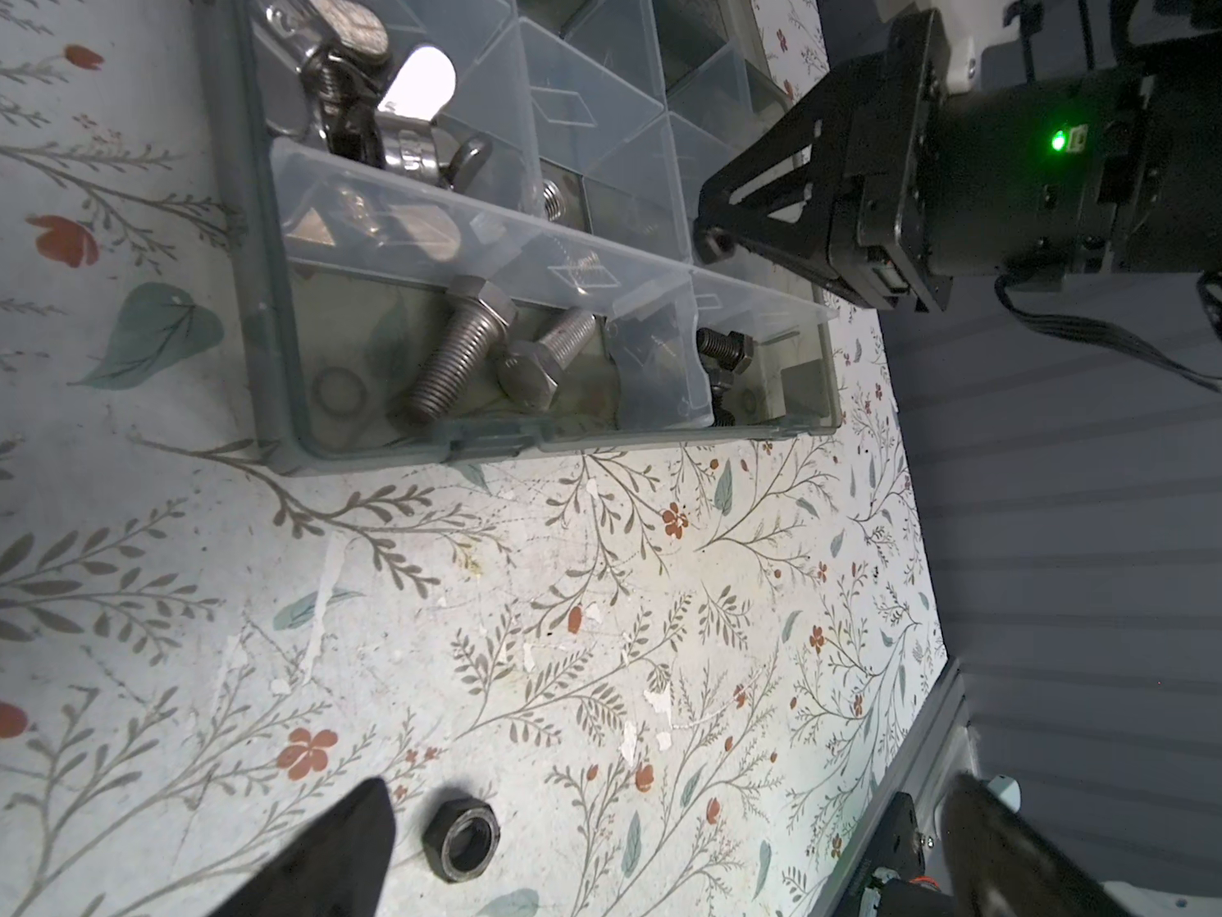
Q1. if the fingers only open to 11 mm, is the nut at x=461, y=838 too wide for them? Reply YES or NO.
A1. YES

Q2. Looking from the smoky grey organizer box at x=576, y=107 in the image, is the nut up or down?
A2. down

